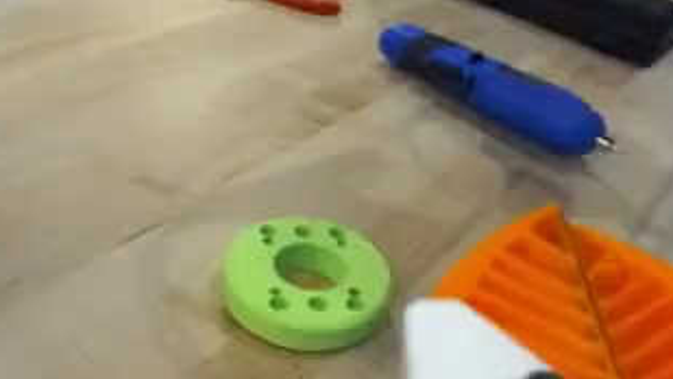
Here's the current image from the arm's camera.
The straight-line distance between the spot at (184,5) and the wooden worktop at (70,199) is 321 mm.
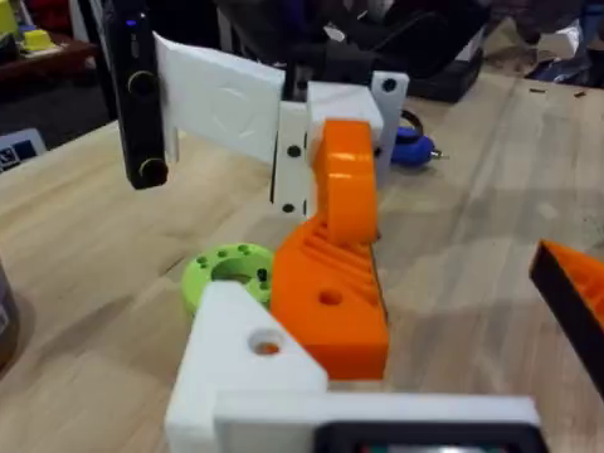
The straight-line distance between the spot at (290,417) and the lime green disc at (227,272) is 317 mm.
